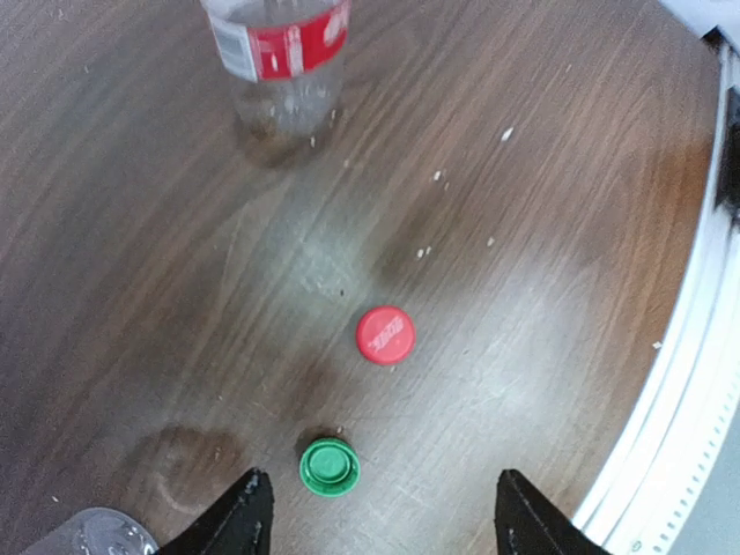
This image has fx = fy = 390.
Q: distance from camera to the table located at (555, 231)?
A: Around 230 mm.
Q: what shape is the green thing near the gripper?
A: round
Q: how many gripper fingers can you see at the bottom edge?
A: there are two gripper fingers.
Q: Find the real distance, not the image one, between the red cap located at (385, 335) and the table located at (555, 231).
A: Around 129 mm.
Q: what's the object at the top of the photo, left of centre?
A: a clear plastic bottle
